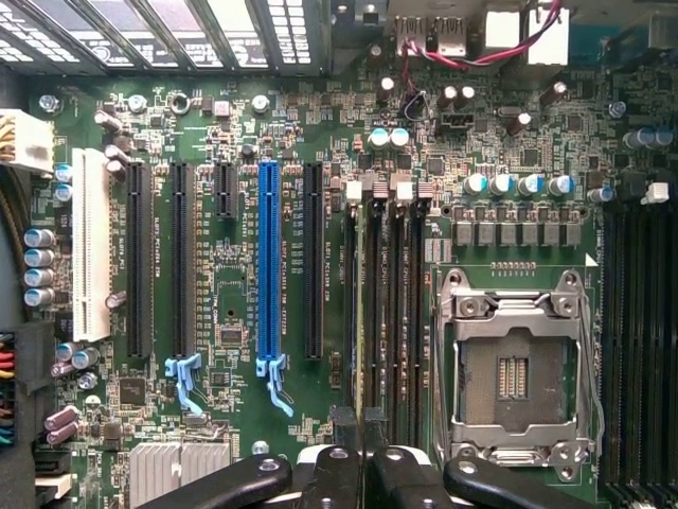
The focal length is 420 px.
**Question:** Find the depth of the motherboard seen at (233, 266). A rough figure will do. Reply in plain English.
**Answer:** Around 0.20 m.

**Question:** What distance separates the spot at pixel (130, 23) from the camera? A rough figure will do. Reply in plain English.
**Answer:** The depth is 0.16 m.

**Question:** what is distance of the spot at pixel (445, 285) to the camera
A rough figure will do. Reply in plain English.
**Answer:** Around 0.20 m.

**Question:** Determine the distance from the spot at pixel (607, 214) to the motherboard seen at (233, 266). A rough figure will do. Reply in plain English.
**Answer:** About 0.18 m.

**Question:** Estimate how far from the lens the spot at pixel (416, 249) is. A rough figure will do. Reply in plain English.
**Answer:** 0.20 m or so.

